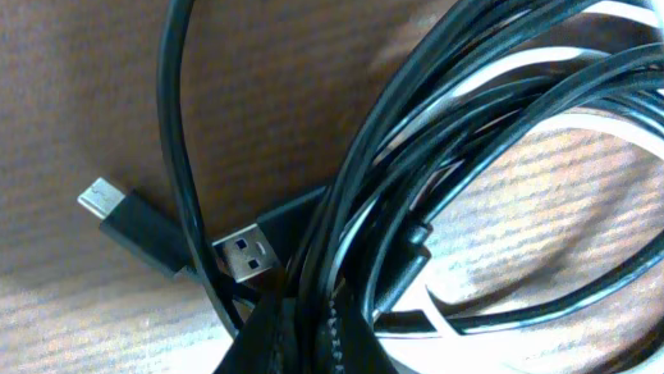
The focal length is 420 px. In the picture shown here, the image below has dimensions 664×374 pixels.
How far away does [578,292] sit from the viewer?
0.386 feet

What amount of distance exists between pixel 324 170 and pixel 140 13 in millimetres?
55

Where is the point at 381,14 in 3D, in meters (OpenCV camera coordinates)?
(0.011, -0.040, 0.096)

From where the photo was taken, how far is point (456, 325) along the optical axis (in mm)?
114

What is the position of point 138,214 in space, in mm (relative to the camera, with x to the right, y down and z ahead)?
(-45, 6, 94)

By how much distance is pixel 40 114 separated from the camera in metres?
0.089

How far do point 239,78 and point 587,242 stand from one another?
0.104 metres

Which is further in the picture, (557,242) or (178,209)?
(557,242)

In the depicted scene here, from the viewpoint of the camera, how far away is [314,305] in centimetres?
9.1

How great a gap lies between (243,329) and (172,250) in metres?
0.033

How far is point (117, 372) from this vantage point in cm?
10.7

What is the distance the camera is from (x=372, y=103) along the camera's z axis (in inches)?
3.95

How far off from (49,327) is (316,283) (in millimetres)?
70

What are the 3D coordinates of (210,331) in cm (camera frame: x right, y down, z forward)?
(-3.2, 3.8, 10.9)

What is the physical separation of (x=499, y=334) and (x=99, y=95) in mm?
121

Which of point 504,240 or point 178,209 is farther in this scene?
point 504,240

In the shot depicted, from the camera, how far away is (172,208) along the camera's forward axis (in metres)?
0.098

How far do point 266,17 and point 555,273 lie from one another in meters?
0.104

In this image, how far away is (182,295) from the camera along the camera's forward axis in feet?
0.344

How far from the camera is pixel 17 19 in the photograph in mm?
83
